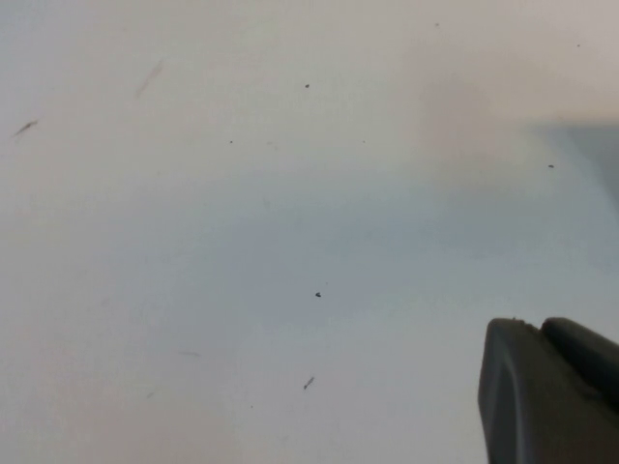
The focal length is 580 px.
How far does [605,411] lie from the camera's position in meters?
0.075

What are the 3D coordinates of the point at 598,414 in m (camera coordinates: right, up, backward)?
(0.037, -0.022, -0.074)

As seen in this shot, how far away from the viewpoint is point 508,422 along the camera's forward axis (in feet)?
0.294

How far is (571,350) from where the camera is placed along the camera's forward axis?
0.311 feet

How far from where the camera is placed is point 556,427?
70 millimetres

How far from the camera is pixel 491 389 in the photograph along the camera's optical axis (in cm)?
10.8

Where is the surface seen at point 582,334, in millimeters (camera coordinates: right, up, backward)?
(48, -16, -101)

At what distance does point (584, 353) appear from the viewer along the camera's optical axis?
9.4 cm

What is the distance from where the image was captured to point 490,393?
10.8cm

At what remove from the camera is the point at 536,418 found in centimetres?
7.3

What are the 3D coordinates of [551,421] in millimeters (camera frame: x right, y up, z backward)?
(30, -22, -72)

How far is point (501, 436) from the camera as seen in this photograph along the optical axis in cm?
9.1
